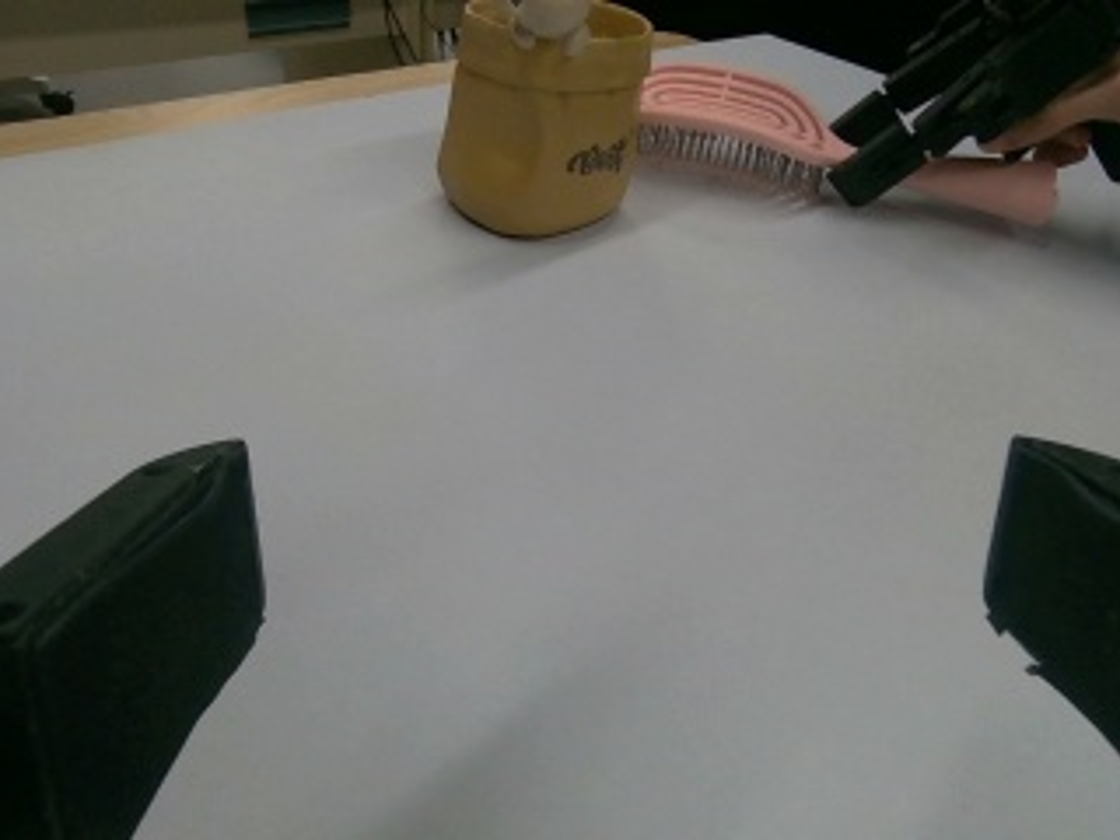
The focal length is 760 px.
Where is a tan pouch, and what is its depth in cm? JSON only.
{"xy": [544, 106], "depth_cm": 27.9}
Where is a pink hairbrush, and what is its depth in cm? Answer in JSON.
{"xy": [726, 120], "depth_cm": 36.0}
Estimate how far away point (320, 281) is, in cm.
27.3
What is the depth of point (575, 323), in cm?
27.0
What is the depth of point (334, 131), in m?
0.385
